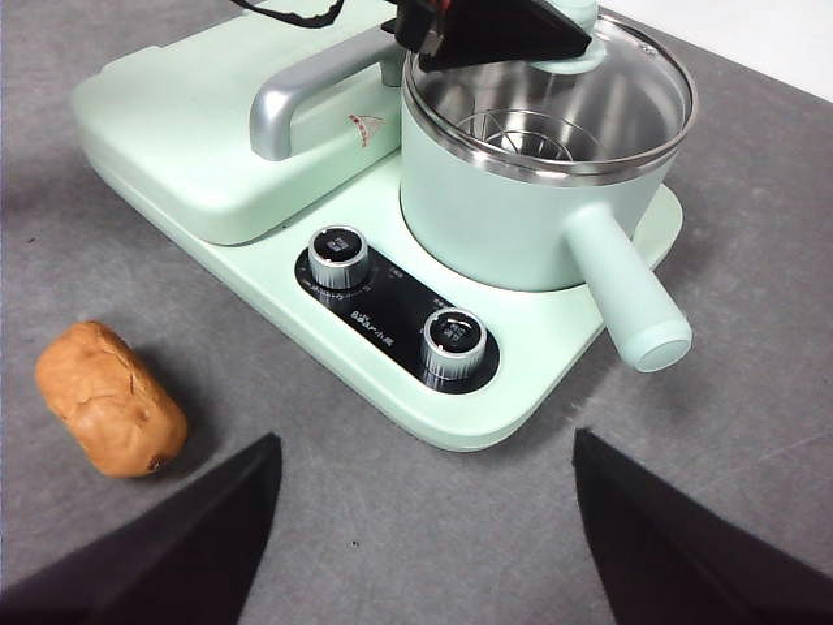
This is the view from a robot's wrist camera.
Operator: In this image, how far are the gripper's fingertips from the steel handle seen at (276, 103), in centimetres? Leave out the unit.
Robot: 26.8
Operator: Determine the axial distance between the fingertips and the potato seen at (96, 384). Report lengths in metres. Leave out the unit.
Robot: 0.160
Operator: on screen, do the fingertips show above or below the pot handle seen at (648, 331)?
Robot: below
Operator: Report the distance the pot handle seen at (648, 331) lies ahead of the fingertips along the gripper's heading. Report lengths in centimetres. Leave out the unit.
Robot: 12.6
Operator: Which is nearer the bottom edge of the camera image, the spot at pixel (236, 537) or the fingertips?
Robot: the spot at pixel (236, 537)
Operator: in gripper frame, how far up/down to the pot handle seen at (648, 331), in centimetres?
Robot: 2.7 down
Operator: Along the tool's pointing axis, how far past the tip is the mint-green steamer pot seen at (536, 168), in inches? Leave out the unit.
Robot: 7.0
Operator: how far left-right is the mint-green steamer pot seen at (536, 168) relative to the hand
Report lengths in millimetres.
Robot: 51 right
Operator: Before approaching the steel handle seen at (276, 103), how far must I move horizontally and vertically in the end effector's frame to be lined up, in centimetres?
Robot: 8.5 left; 6.1 up
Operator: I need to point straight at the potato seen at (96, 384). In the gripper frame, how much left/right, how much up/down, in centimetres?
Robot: 16.7 left; 7.0 down
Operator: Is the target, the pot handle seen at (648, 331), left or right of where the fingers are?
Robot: right
